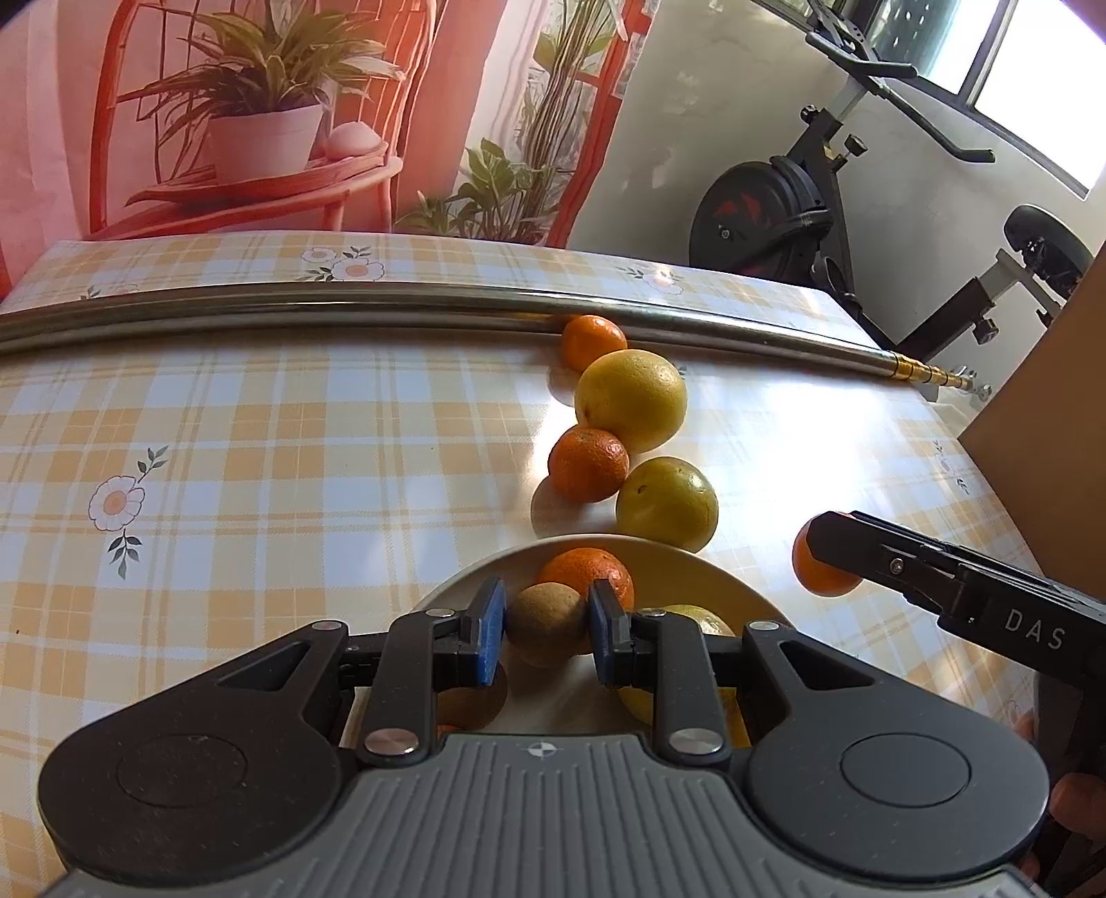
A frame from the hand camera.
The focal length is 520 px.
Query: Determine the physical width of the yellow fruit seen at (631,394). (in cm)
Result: 5.6 centimetres, roughly.
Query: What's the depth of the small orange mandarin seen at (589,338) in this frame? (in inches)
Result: 11.9 inches or so.
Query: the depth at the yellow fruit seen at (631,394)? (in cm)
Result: Around 24.8 centimetres.
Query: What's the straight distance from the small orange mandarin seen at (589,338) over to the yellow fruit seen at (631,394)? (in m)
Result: 0.072 metres
